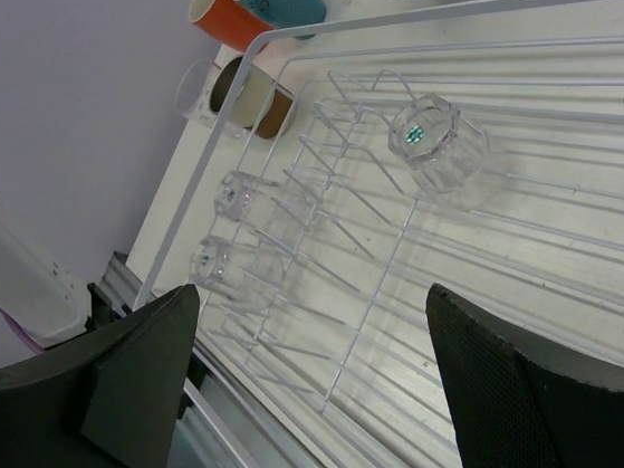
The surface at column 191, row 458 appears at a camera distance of 46.2 cm.
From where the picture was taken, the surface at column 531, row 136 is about 32.0 cm away.
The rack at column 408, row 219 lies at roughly 35.8 cm from the camera.
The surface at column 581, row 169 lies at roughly 29.0 cm from the camera.
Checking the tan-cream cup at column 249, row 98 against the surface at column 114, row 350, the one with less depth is the surface at column 114, row 350.
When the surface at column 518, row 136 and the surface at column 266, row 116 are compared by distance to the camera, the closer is the surface at column 518, row 136.
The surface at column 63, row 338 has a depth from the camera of 45.0 cm.
